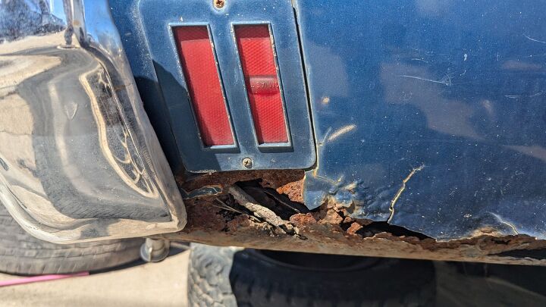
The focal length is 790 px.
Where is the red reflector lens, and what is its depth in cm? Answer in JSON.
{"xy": [203, 85], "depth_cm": 60.7}
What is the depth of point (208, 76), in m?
0.60
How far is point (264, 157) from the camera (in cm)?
63.4
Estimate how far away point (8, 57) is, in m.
0.57
